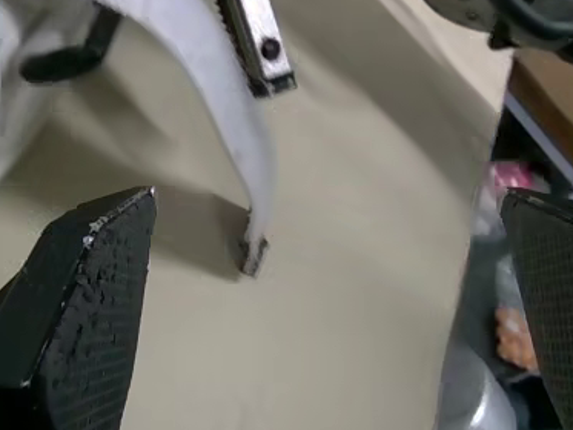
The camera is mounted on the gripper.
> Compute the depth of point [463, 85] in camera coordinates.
Maybe 31.6 centimeters.
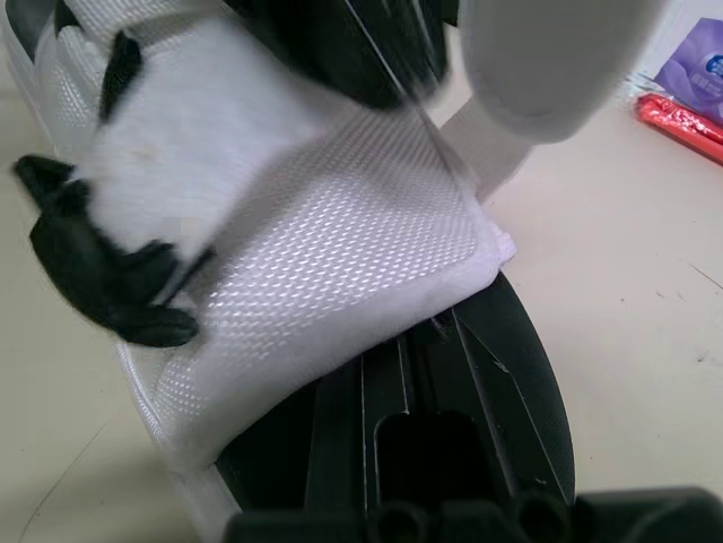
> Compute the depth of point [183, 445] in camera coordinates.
Maybe 7.5 centimeters.
